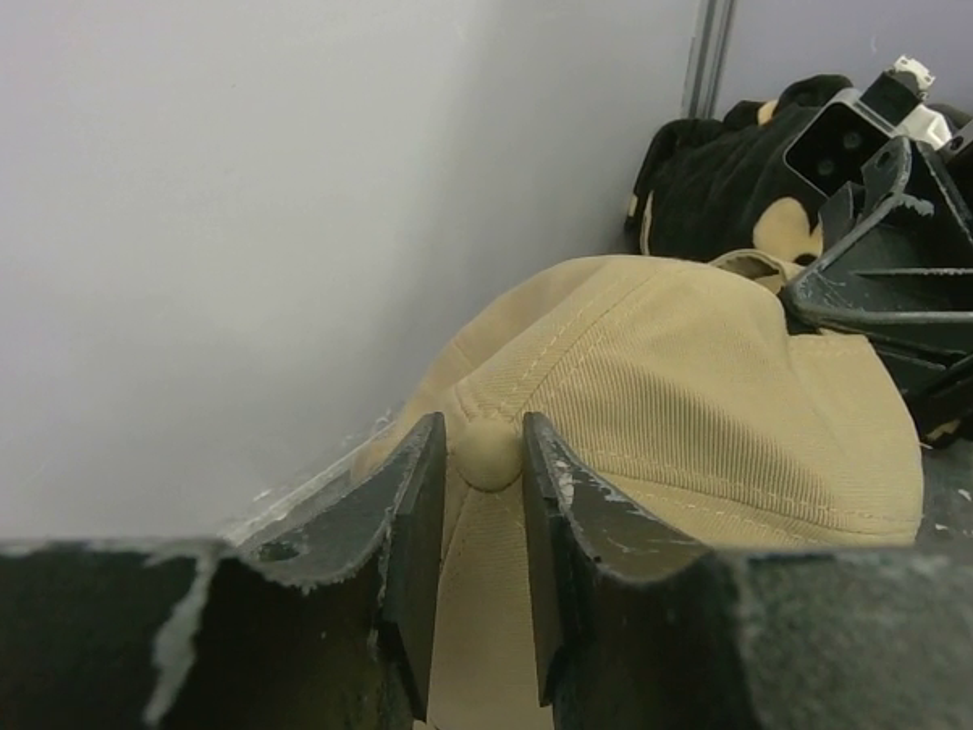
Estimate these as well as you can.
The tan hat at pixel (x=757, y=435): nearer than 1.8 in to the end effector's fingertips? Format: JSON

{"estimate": false}

